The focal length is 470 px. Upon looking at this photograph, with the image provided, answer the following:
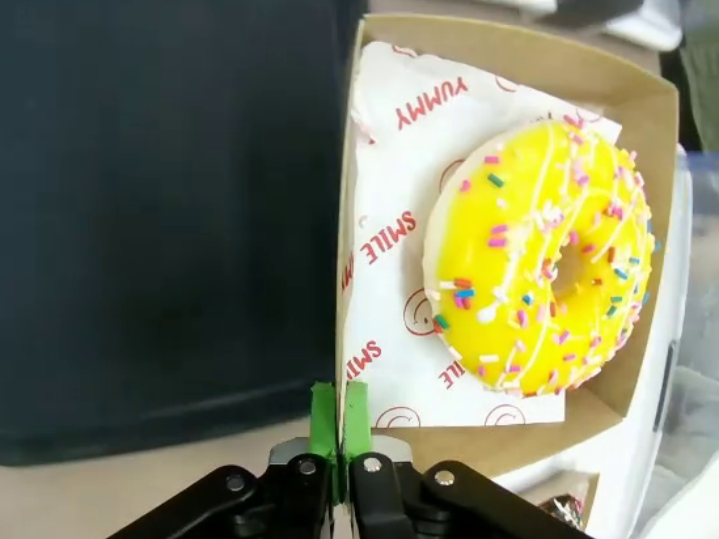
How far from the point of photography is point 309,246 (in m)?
0.24

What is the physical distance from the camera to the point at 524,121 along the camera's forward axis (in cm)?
13.5

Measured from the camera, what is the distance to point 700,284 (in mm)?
347

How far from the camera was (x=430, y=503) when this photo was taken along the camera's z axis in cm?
9.1

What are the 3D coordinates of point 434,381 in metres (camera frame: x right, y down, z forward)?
(0.024, 0.036, 0.149)

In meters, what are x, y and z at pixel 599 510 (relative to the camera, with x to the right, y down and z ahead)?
(0.246, 0.251, 0.403)

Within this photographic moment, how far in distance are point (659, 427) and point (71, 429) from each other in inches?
19.35

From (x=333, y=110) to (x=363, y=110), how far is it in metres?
0.11

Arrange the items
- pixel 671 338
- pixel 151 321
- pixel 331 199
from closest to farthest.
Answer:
pixel 151 321 → pixel 331 199 → pixel 671 338

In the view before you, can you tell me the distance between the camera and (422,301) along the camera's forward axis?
0.14 m

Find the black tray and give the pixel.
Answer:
[135, 177]

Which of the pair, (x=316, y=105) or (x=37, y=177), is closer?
(x=37, y=177)

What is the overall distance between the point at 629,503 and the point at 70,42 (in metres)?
0.62

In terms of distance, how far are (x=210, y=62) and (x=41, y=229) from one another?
0.366ft

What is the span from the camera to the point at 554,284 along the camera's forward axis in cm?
13.8

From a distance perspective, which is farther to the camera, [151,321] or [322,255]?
[322,255]

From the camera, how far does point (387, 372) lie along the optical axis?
14.6cm

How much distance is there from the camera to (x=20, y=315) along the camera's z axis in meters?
0.19
